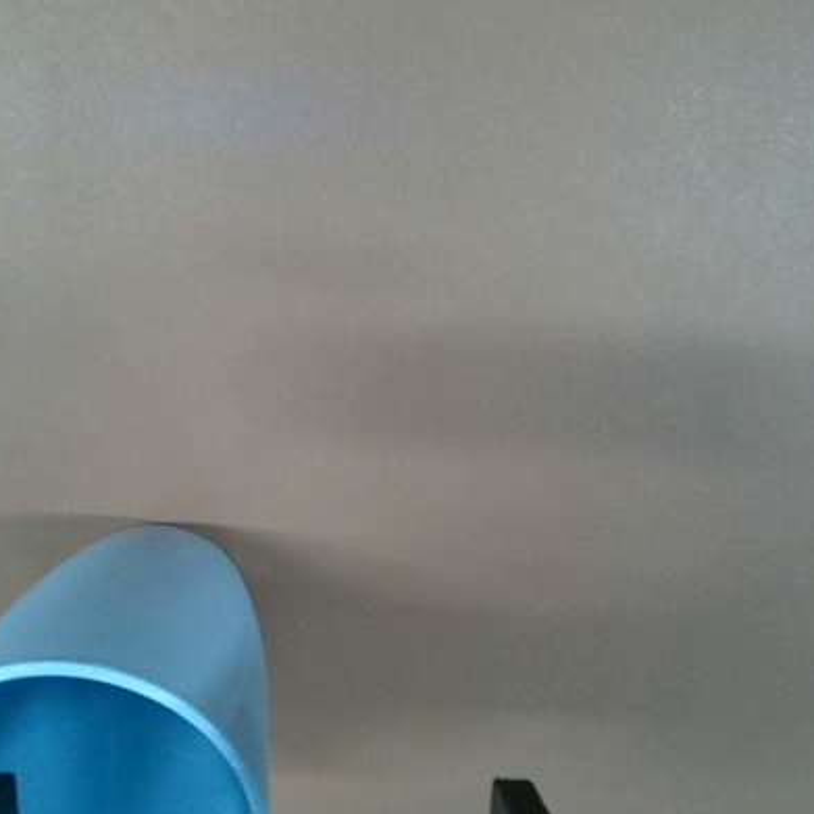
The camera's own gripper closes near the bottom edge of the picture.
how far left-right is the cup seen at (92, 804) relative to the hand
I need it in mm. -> About 47 millimetres to the left, I think.
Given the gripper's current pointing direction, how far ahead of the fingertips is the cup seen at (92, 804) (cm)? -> About 4.4 centimetres along the axis.
